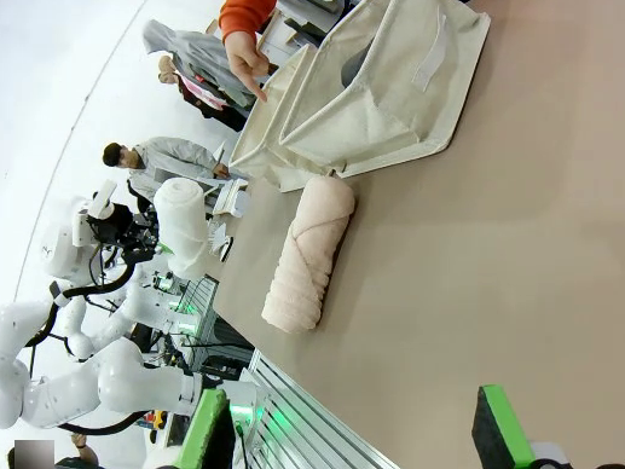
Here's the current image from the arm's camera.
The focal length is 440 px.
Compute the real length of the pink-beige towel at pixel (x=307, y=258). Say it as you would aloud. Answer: twenty-one centimetres
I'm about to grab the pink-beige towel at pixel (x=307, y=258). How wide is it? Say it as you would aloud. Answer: seven centimetres
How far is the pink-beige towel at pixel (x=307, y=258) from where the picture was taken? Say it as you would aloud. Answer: fifty-seven centimetres
